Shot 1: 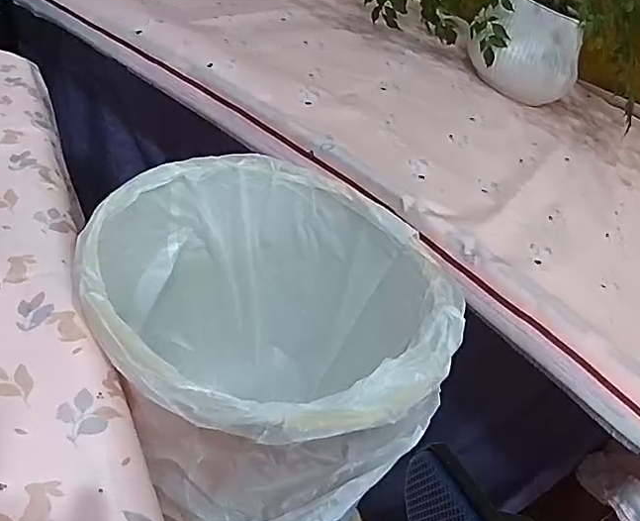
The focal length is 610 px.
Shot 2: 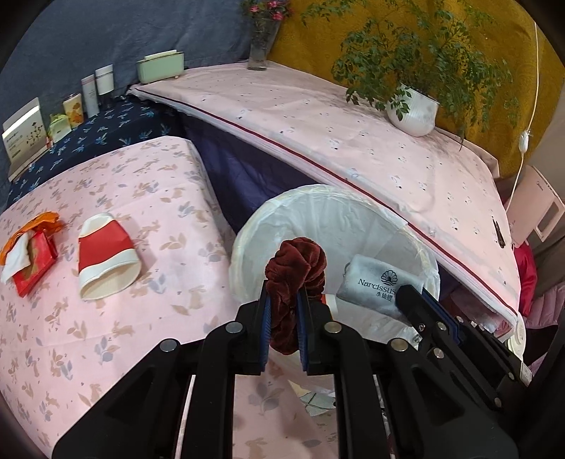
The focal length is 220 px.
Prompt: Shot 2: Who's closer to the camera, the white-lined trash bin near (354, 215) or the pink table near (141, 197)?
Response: the pink table

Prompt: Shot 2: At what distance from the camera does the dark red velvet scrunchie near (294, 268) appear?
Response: 11.0 centimeters

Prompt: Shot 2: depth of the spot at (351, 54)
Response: 39.8 centimeters

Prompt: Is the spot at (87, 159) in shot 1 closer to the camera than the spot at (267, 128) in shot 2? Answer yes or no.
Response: no

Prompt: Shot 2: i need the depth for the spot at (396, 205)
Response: 28.2 centimeters

